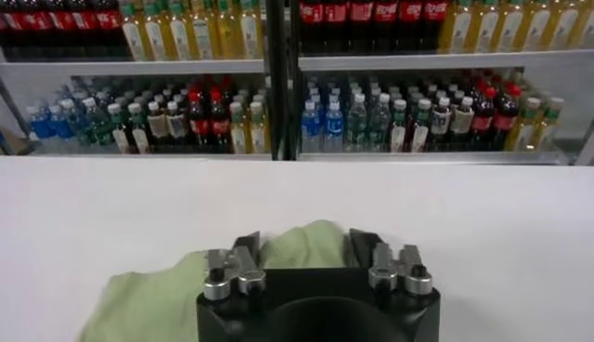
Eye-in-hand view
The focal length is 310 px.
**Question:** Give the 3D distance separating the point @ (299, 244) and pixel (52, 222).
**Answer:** 0.202 meters

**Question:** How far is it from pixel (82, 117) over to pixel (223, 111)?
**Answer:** 0.519 meters

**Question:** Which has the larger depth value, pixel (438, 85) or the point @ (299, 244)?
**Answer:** pixel (438, 85)

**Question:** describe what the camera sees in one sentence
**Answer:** A black gripper with silver metal parts is over a crumpled green cloth on a white surface, with shelves full of drink bottles behind it.

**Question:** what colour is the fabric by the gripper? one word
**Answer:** Green

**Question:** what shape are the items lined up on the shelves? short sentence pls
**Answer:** They are tall and narrow, tapering to a neck at the top.

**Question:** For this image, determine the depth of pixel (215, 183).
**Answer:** 0.287 meters

